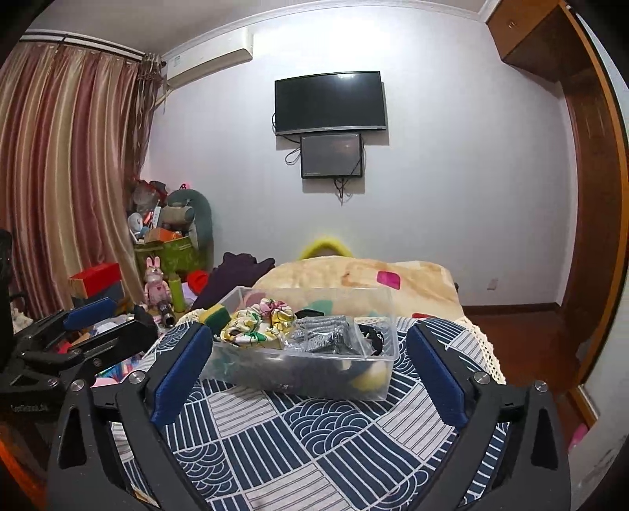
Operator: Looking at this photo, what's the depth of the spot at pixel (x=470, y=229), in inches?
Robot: Around 54.6 in.
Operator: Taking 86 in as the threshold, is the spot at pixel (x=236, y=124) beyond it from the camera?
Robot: no
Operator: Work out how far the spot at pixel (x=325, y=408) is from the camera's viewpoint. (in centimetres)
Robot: Roughly 23.2 cm.
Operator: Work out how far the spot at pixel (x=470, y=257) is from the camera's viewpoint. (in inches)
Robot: Maybe 56.6 in.
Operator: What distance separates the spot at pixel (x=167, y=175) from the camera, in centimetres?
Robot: It's about 180.5 cm away.
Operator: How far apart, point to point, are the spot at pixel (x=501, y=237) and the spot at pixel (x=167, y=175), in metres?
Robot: Roughly 2.741 m in a straight line.
